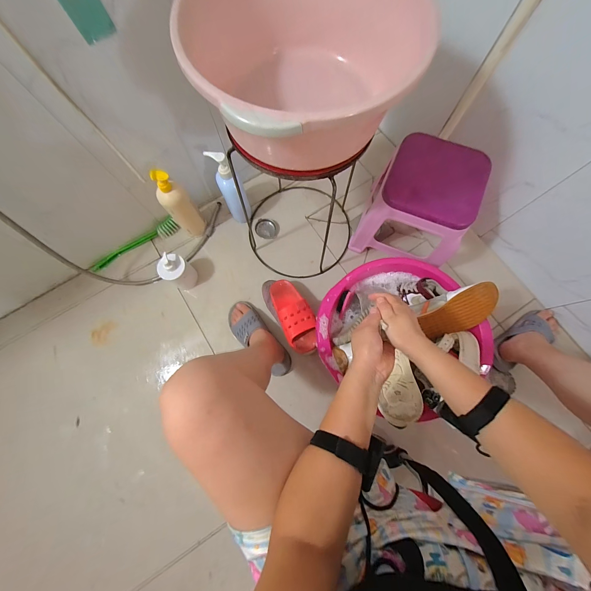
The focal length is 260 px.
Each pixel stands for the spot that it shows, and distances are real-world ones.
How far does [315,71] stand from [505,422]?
639mm

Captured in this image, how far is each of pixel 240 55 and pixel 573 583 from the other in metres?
0.87

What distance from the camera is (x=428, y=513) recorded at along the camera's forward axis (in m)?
0.38

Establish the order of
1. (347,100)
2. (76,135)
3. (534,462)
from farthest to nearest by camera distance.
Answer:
(76,135) > (347,100) > (534,462)

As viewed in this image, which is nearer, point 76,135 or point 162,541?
point 76,135

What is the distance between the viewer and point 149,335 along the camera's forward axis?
842mm

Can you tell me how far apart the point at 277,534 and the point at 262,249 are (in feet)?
2.45

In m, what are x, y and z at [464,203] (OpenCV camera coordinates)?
(0.417, -0.226, 0.636)

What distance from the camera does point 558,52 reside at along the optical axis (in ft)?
1.66

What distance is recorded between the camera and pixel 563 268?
71.4 cm

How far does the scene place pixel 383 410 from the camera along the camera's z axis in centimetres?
52.7

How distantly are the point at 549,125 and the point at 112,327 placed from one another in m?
1.29

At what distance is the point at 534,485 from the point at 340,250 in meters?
0.71

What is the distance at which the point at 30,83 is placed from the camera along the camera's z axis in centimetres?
46.7

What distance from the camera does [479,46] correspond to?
60.0 cm

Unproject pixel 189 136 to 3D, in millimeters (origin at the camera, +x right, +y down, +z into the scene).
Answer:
(-286, -430, 700)

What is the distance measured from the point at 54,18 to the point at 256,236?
1.948 feet

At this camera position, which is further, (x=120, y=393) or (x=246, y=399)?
(x=120, y=393)

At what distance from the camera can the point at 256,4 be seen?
411mm

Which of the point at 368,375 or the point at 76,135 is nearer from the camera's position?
the point at 368,375

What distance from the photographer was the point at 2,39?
0.41 metres

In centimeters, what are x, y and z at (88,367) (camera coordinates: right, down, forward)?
(-63.6, 22.1, 79.4)

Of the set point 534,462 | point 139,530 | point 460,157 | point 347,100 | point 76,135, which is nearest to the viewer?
point 534,462
